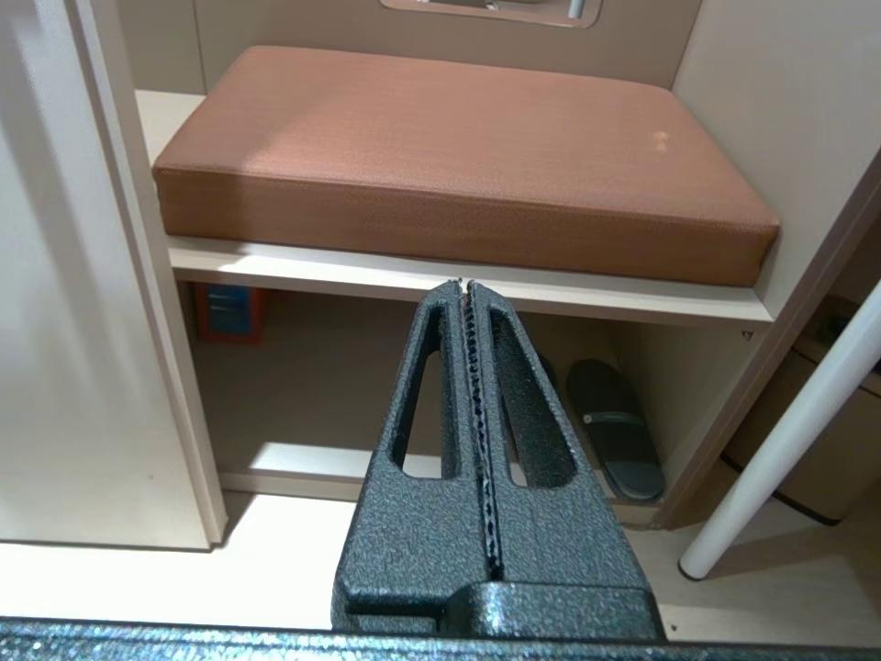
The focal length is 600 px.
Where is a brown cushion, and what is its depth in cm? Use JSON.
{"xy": [343, 150], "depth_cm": 66.6}
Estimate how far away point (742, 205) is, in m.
0.649
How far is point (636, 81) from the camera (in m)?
0.959
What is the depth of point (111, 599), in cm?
76.7
